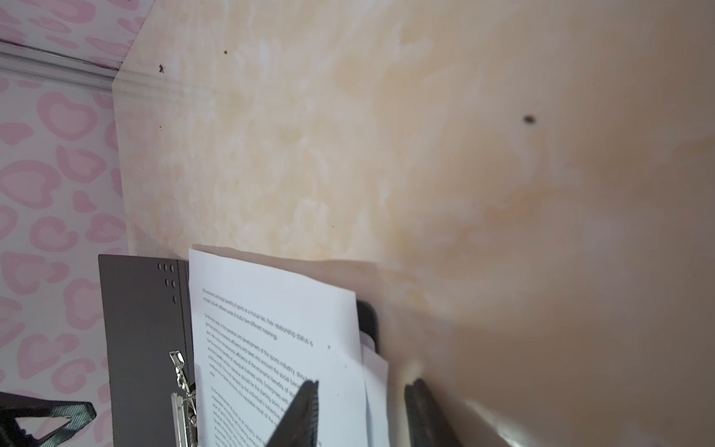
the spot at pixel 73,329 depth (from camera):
0.524 m
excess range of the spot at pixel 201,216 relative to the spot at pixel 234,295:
0.037 m
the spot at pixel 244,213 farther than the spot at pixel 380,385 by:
0.072 m
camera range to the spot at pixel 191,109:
0.228 m
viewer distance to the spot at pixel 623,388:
0.059 m
